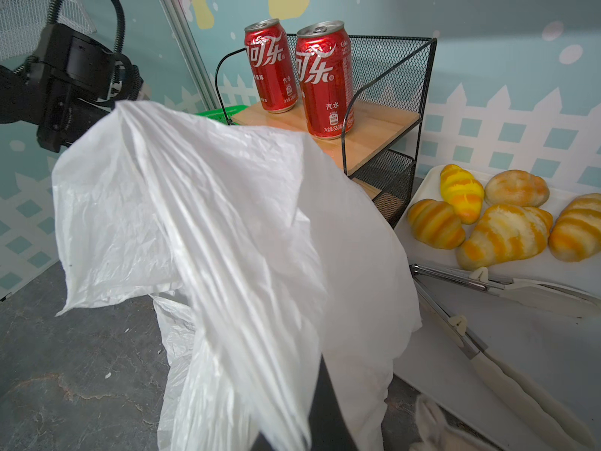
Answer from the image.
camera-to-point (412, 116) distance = 338 millimeters
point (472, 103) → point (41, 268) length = 961 millimeters
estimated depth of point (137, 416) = 327 millimeters
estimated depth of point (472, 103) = 405 millimeters
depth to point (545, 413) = 225 millimeters
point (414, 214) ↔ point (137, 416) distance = 460 millimeters
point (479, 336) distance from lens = 297 millimeters
